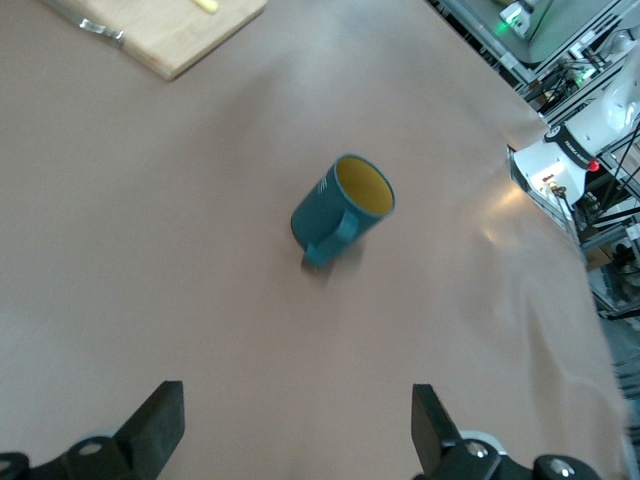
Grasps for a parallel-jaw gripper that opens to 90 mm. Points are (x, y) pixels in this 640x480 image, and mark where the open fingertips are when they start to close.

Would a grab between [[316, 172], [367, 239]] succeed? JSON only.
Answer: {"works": true}

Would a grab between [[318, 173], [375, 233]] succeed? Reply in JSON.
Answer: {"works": true}

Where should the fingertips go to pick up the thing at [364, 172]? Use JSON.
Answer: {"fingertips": [[318, 172], [375, 233]]}

